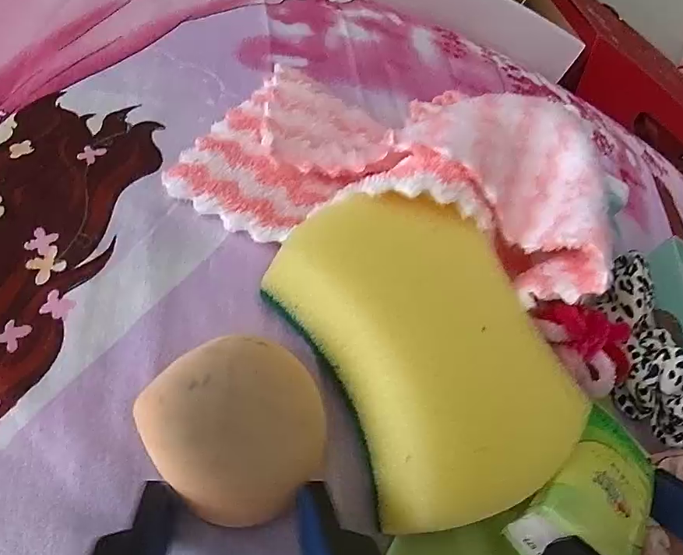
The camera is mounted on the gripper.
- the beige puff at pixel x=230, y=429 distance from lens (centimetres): 10.8
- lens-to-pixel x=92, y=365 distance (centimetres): 11.8
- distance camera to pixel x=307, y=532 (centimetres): 9.6
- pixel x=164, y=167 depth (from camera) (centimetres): 16.2
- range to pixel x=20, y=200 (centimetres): 13.6
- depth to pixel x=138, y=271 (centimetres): 13.7
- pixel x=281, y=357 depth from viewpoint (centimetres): 12.1
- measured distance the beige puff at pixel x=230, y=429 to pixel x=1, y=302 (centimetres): 8.1
